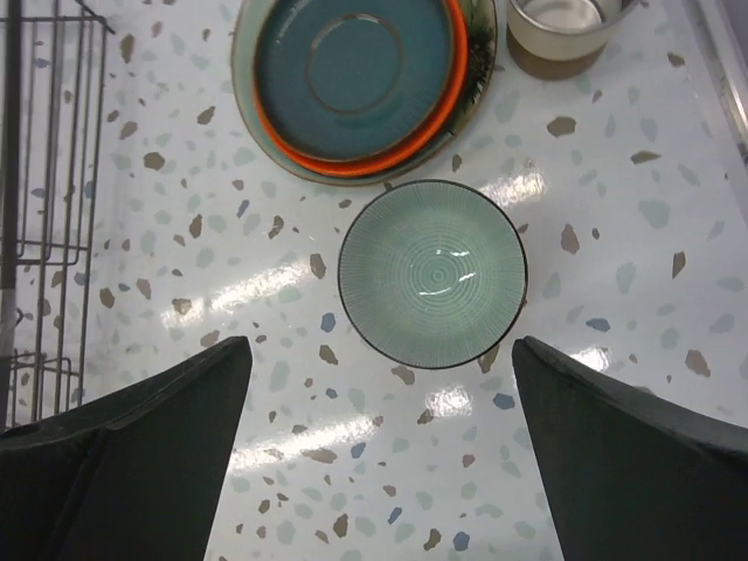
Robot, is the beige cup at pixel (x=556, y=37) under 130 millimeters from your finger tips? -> No
